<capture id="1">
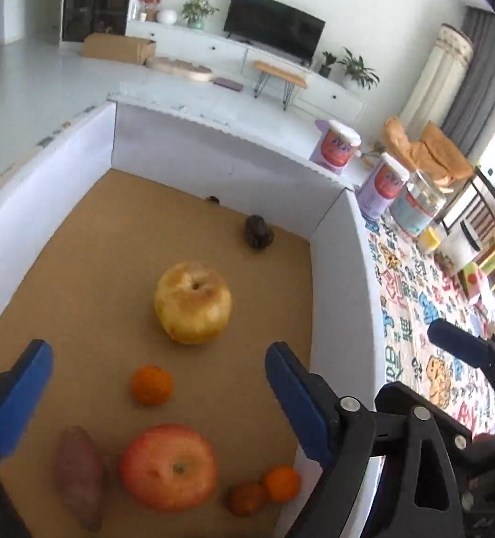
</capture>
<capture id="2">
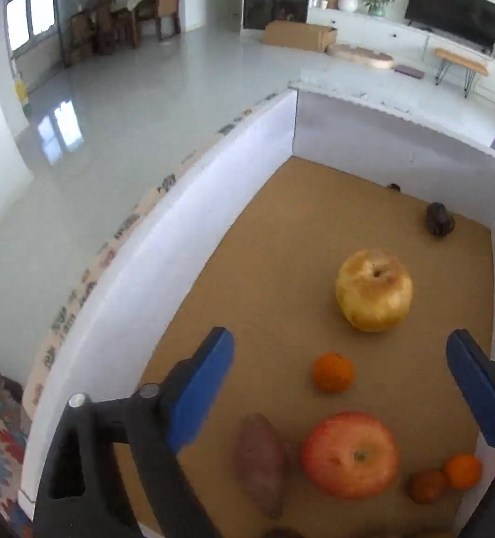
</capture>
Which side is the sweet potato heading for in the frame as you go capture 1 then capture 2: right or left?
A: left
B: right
B
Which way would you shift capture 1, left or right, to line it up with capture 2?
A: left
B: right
B
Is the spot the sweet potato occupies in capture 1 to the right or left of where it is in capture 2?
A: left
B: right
A
